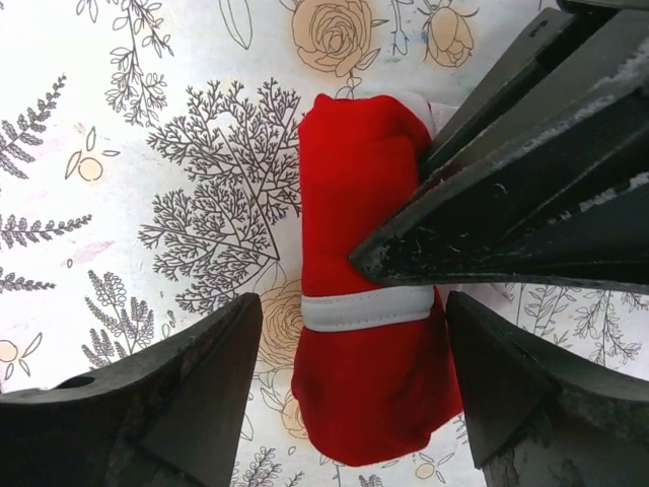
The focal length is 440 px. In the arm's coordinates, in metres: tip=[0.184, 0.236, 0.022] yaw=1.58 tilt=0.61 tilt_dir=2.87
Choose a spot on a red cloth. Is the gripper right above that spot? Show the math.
Red cloth: at (373, 380)
Spot straight below the gripper: (352, 302)
Offset right in the image ≈ 0.000 m
Offset up in the image ≈ -0.011 m
Image right, in the arm's axes = (cos(yaw), sin(yaw)) = (cos(1.58), sin(1.58)) = (-0.009, 1.000)
Image up, in the arm's axes = (-sin(yaw), cos(yaw)) = (-1.000, -0.009)
Move = offset right · image right + offset up · image up = 0.000 · (-0.009, 1.000) + (-0.011) · (-1.000, -0.009) = (0.011, 0.000) m
New position = tip + move = (0.184, 0.236) + (0.011, 0.000) = (0.195, 0.236) m
Distance to move = √(0.011² + 0.000²) = 0.011 m
Lined up (within 0.02 m)? 0.011 < 0.02, so yes
